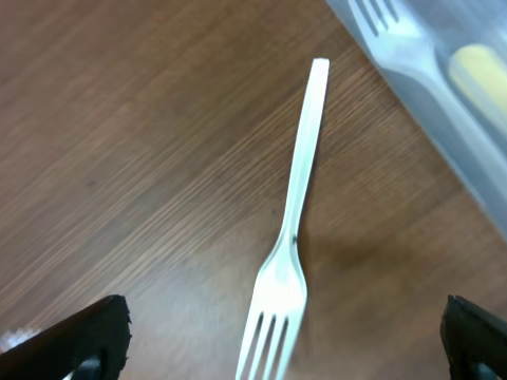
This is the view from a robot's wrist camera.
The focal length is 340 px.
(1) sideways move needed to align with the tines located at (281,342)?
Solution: 2 mm left
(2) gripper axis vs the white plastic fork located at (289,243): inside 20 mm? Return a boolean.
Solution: false
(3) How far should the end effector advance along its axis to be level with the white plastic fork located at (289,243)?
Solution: ~77 mm
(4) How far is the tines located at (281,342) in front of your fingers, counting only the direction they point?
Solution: ~49 mm
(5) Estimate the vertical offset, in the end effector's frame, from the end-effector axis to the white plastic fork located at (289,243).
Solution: 30 mm down
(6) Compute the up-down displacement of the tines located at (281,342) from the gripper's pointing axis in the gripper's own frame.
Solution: 71 mm down
